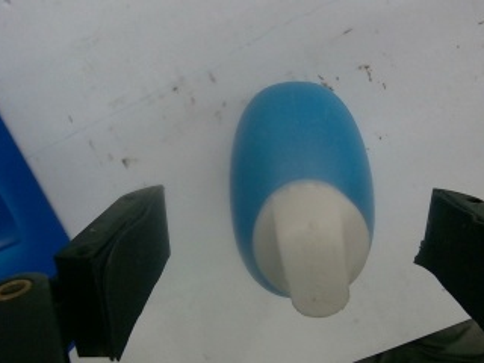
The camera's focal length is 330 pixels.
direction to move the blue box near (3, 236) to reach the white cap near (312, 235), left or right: right
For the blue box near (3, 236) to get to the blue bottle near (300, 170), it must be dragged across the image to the right.
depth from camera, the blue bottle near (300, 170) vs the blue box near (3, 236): closer
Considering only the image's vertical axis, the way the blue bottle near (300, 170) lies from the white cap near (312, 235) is up.
